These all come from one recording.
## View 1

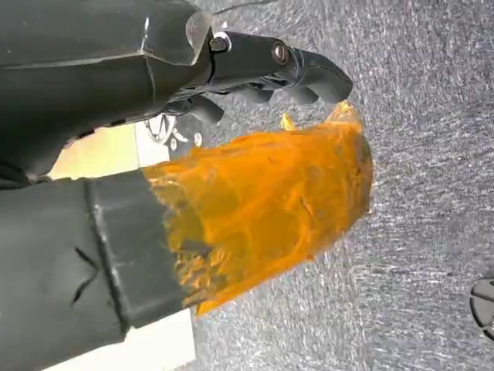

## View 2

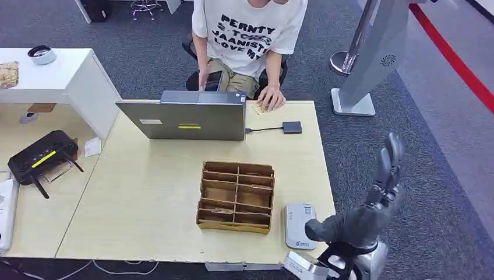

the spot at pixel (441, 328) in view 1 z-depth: 55.7 centimetres
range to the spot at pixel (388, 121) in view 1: 61.3 centimetres
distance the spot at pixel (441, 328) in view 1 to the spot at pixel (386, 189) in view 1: 25.6 centimetres
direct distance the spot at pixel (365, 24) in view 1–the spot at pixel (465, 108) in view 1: 25.5 centimetres
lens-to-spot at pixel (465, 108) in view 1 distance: 51.1 centimetres
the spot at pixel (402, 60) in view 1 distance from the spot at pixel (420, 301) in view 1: 43.2 centimetres
